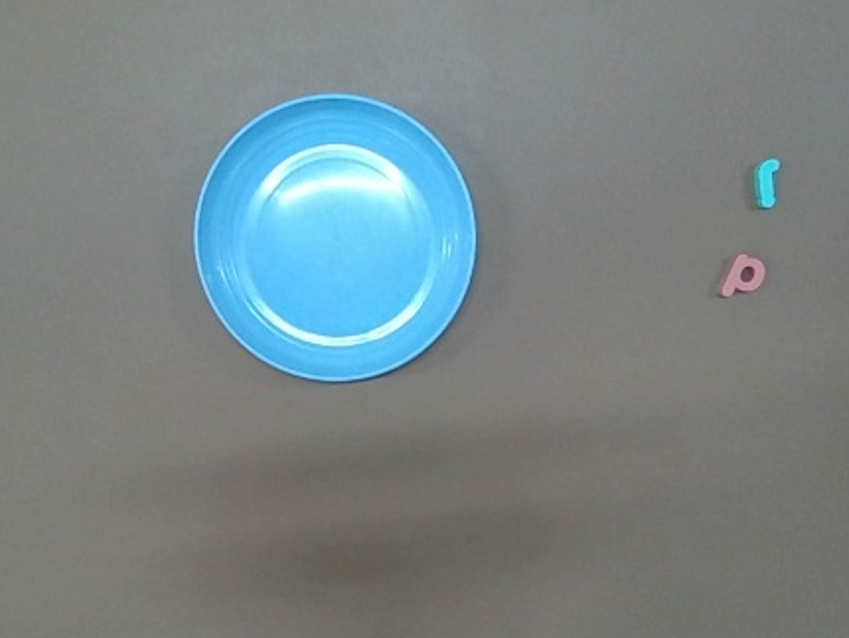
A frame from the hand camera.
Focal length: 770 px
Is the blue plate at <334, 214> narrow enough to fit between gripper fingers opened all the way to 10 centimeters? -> no
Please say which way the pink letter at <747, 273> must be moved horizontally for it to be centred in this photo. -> left
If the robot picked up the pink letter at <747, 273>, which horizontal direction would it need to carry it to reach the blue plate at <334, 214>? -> left
